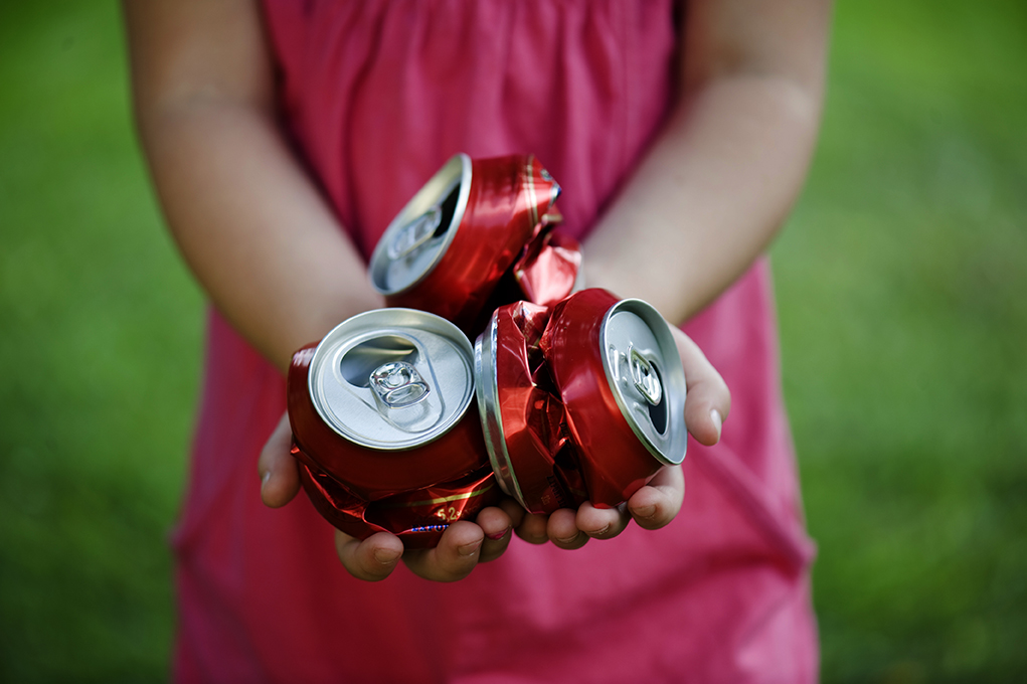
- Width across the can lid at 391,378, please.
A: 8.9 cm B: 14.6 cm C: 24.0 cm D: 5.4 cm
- D
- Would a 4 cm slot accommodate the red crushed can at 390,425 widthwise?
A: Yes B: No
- B
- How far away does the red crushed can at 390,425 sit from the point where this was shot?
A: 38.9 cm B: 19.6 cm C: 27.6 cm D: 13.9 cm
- A
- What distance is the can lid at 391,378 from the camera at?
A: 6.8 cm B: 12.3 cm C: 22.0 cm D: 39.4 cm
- D
